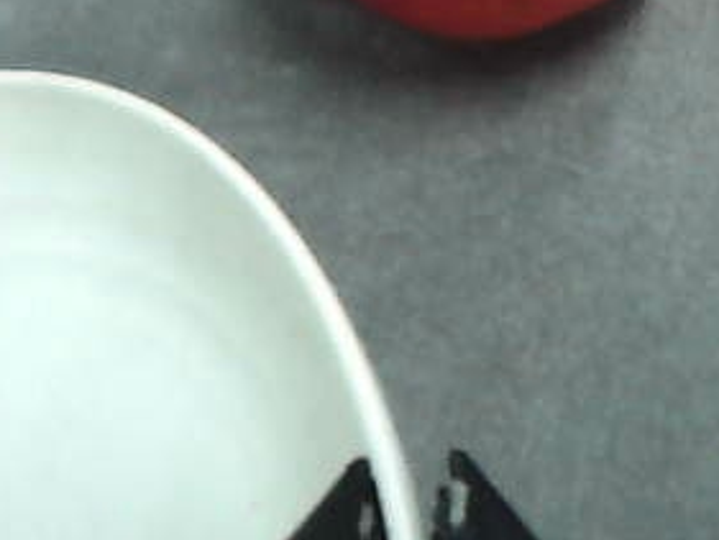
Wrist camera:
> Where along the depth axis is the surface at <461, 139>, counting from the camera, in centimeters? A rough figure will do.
21
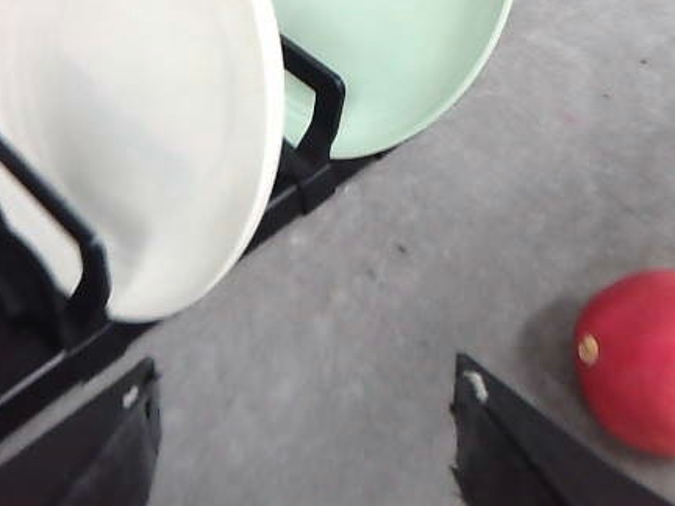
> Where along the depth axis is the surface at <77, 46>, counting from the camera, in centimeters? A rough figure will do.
33
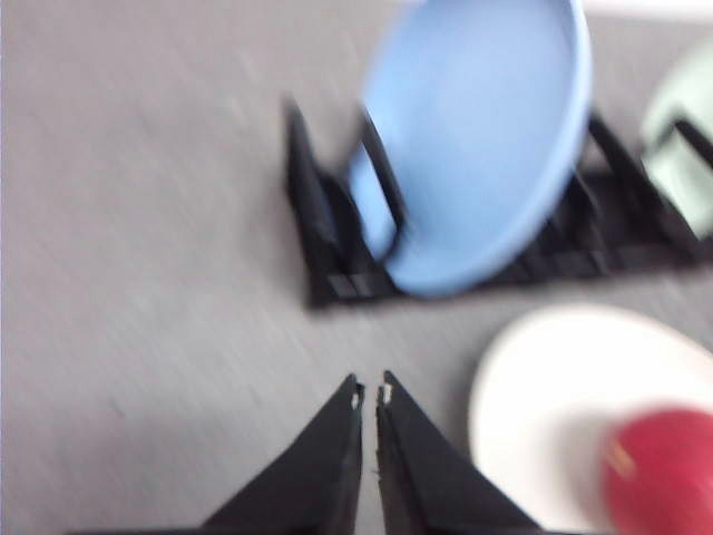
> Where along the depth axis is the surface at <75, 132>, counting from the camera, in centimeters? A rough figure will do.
42
